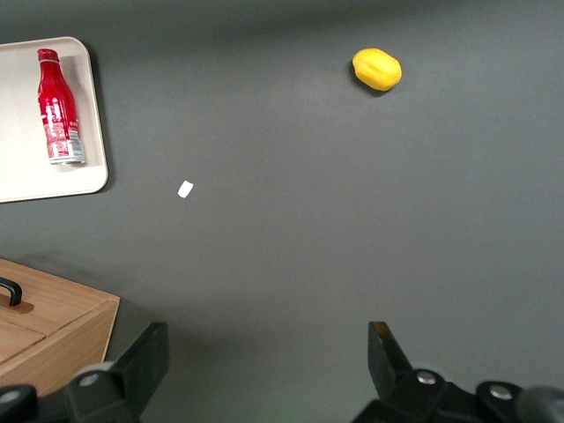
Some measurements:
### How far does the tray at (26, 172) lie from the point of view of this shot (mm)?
611 mm or so.

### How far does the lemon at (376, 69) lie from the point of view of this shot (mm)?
540 mm or so.

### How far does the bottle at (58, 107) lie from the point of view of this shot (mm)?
567 mm or so.

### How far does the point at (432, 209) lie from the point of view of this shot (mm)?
599 mm or so.

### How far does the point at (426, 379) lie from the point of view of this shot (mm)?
93 mm or so.

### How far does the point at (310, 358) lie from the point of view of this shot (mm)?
627 mm or so.

